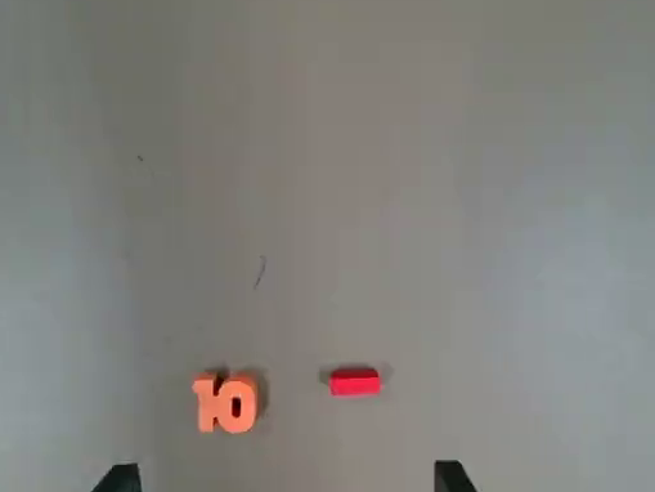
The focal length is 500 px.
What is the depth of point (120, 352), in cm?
32.5
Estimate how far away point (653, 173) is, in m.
0.294
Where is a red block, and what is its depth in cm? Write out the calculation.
Pixel: (350, 380)
Endpoints: (330, 382), (380, 382)
Span in pixels = 380 − 330 = 50 px
True span ≈ 3.2 cm
Distance from the camera = focal length × true span / span in pixels = 500 × 3.2 / 50 = 32.0 cm
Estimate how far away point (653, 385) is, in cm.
32.7
